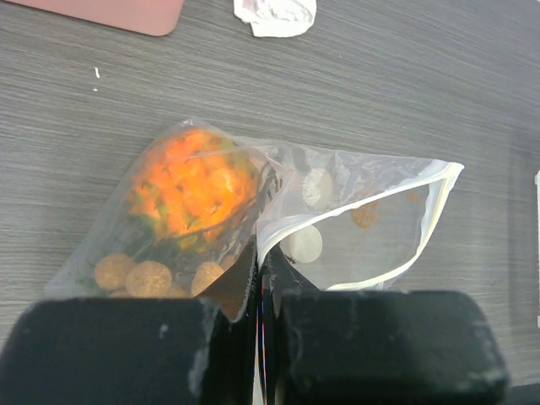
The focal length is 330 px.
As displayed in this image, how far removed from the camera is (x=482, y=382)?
0.029 metres

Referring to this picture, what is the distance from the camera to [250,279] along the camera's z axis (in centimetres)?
9.8

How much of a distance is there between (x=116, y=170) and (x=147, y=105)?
0.073 meters

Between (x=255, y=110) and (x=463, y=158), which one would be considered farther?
(x=463, y=158)

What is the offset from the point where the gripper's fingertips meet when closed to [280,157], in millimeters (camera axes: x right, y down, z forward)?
(14, -70, 217)

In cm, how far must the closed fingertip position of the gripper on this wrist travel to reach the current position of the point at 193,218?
12.2

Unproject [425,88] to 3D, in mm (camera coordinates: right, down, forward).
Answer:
(232, -174, 492)

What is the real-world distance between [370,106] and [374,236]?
0.174m

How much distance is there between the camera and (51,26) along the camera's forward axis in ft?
1.002

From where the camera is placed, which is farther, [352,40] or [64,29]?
[352,40]

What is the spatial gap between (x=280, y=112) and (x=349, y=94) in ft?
0.357

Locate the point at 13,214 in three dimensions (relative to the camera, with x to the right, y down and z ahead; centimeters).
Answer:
(-21.6, 0.9, 27.6)

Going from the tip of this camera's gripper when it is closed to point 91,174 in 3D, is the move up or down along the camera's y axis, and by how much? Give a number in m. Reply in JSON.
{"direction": "up", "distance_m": 0.046}

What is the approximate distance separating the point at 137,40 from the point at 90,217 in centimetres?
18.4

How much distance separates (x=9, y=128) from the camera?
0.283 m

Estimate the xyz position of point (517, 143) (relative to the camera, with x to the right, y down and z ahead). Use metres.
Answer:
(0.425, -0.106, 0.564)

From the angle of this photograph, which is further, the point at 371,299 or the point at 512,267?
the point at 512,267

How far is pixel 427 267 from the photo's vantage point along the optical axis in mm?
447

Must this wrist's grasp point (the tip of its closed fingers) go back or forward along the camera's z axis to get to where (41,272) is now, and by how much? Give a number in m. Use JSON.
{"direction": "forward", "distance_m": 0.129}

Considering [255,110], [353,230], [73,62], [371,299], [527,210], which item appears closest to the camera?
[371,299]

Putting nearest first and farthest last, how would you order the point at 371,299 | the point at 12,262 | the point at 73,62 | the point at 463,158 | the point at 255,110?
the point at 371,299 < the point at 12,262 < the point at 73,62 < the point at 255,110 < the point at 463,158

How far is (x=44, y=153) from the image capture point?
0.290 meters

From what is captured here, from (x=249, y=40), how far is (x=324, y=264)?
0.907 feet

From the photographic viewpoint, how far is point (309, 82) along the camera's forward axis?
0.411 meters

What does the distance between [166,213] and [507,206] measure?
53.9cm

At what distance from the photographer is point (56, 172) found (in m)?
0.292

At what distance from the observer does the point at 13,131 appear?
28.3cm
